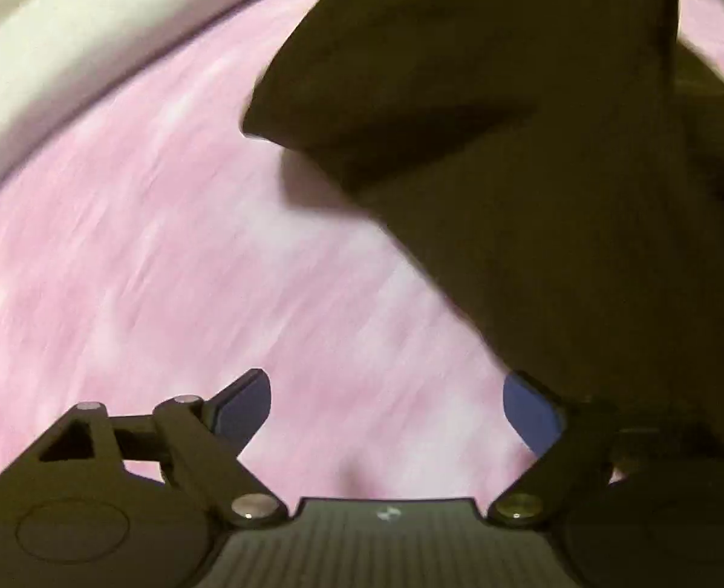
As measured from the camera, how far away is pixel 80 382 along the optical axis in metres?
0.283

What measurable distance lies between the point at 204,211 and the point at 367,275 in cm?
15.7

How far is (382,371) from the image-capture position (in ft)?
0.783

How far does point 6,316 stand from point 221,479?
1.403 ft

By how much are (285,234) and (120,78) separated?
426 millimetres

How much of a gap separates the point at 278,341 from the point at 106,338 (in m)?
0.146

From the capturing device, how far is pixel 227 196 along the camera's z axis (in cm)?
34.6

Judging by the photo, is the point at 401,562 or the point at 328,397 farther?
the point at 328,397

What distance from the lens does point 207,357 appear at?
10.63 inches

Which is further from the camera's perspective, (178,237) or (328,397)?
(178,237)

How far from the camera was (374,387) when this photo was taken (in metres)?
0.235

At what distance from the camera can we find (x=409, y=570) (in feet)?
0.166

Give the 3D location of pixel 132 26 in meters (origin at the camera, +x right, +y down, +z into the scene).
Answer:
(-0.320, -0.358, 0.482)

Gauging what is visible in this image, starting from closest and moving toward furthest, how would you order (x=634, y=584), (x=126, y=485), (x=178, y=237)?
1. (x=634, y=584)
2. (x=126, y=485)
3. (x=178, y=237)

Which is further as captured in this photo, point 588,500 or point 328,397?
point 328,397

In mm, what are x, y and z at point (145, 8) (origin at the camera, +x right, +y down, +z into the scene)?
(-309, -389, 486)

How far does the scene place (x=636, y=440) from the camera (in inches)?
3.16

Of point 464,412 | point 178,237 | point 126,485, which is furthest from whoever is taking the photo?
point 178,237

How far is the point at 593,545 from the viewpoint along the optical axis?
0.050 metres

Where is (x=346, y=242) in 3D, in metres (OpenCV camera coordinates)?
(-0.010, -0.033, 0.291)

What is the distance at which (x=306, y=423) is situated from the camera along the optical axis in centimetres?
23.3

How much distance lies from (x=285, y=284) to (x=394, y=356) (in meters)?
0.087

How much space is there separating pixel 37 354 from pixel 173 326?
0.492ft
